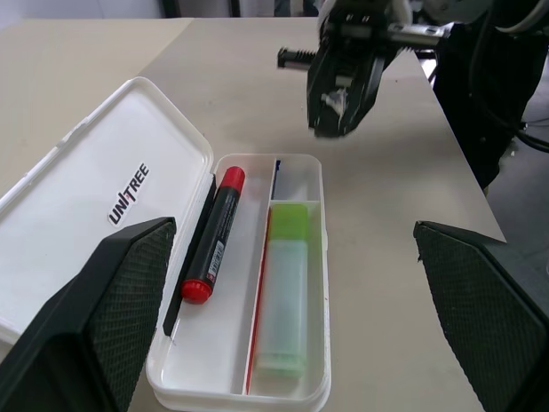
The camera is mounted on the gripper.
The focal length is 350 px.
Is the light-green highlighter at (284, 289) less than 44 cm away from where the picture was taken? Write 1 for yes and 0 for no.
1

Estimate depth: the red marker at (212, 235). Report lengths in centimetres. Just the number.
21.5

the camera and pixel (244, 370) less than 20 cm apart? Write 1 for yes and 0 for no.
1

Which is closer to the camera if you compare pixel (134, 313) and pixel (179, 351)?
pixel (134, 313)

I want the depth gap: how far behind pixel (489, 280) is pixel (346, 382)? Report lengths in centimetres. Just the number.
9.8

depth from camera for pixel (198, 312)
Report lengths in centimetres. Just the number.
19.5

